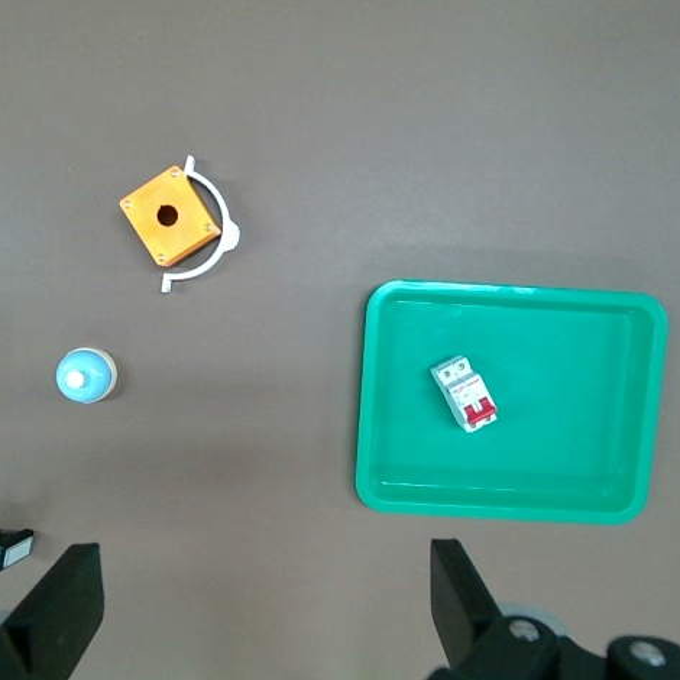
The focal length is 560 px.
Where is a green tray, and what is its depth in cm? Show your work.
Pixel: (567, 360)
Opposite edges: (362, 394), (656, 410)
Span in pixels = sqrt((656 - 362)^2 + (410 - 394)^2) = 294 px
Actual span ≈ 32.7 cm
Depth = focal length * actual span / span in pixels = 560 * 32.7 / 294 = 62.3 cm
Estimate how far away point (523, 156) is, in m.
0.617
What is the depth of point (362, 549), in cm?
66.7
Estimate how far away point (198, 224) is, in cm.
57.2
